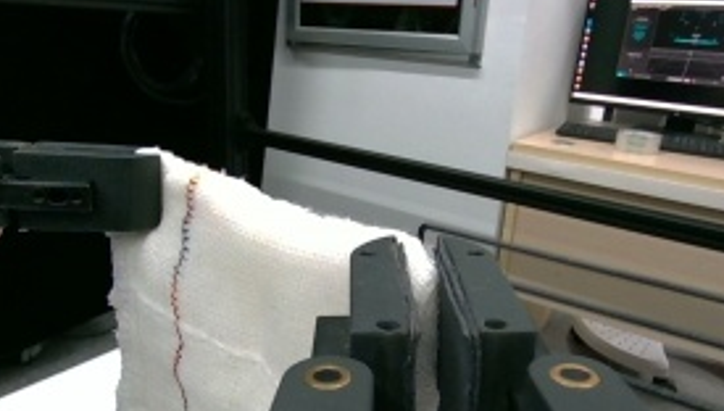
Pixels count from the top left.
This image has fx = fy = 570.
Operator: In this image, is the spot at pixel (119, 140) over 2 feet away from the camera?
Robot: yes
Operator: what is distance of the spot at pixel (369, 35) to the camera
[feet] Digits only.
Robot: 5.2
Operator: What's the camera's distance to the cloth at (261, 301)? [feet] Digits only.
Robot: 0.5
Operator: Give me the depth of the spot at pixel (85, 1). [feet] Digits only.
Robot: 4.3
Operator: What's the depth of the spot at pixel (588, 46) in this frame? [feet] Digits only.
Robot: 5.6
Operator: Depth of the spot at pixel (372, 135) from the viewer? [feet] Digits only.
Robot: 5.5
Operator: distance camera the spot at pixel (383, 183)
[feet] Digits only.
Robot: 5.6
